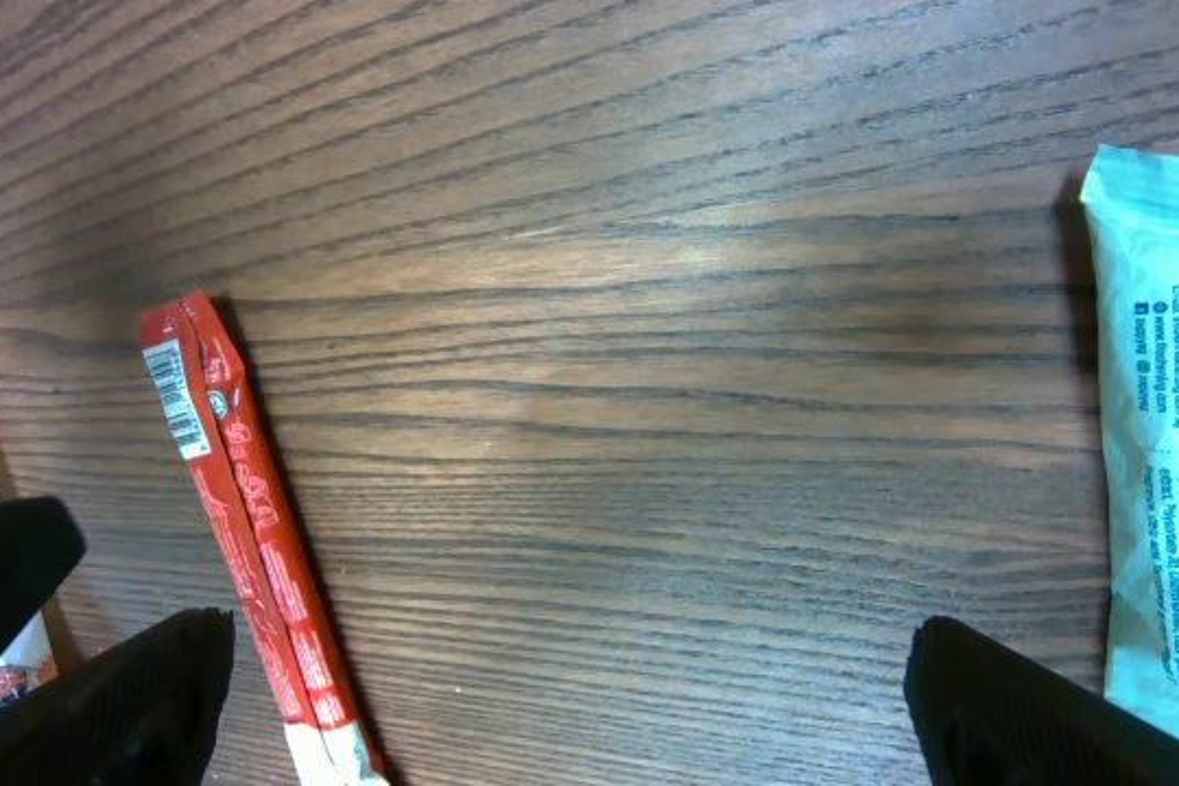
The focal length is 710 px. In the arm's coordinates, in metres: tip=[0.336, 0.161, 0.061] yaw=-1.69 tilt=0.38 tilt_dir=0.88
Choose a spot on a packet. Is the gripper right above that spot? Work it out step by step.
Packet: pixel (188, 350)
Spot straight below the gripper: (671, 481)
Offset right in the picture ≈ -0.130 m
Offset up in the picture ≈ 0.023 m
Picture right, in the arm's axes = (cos(yaw), sin(yaw)) = (cos(-1.69), sin(-1.69)) = (-0.119, -0.993)
Picture up, in the arm's axes = (-sin(yaw), cos(yaw)) = (0.993, -0.119)
Move = offset right · picture right + offset up · picture up = -0.130 · (-0.119, -0.993) + 0.023 · (0.993, -0.119) = (0.038, 0.126) m
Goal = tip + move = (0.336, 0.161) + (0.038, 0.126) = (0.374, 0.287) m
Distance to move = √(0.038² + 0.126²) = 0.132 m
Lined up (within 0.02 m)? 0.132 ≥ 0.02, so no
